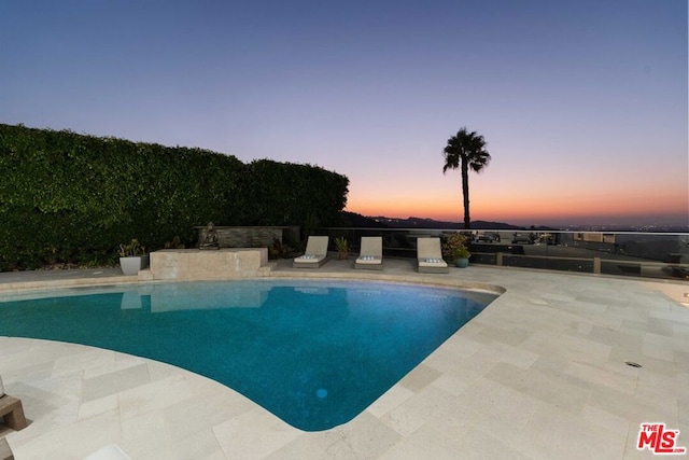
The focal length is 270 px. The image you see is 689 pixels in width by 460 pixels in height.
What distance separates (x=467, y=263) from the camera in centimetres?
899

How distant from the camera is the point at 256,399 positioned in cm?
287

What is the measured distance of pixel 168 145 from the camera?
30.8ft

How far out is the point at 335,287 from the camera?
7.39m

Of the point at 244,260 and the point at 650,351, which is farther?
the point at 244,260

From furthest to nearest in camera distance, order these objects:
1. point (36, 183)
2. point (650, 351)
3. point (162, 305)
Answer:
point (36, 183)
point (162, 305)
point (650, 351)

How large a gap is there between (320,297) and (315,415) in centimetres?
390

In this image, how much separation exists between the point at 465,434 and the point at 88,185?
1107 cm

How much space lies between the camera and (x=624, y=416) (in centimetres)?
219

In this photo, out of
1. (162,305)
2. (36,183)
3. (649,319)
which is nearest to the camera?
(649,319)

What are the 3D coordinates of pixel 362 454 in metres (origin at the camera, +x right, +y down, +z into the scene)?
(0.12, 1.49, 1.82)

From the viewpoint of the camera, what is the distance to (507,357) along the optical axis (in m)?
3.17

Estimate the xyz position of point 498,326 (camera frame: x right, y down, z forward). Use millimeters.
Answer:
(2280, 1430, 4047)

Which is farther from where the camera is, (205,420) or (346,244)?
(346,244)

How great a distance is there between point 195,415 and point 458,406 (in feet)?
7.07

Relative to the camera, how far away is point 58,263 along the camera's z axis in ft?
28.5

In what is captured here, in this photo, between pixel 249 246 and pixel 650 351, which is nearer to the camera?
pixel 650 351

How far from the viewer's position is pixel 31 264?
27.3 ft

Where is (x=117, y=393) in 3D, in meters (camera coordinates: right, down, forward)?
(-2.06, 1.49, 2.50)

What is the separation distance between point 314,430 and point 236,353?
1879mm

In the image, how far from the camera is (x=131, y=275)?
25.4 ft

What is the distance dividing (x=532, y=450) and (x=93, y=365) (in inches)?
166

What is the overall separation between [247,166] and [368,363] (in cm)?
965
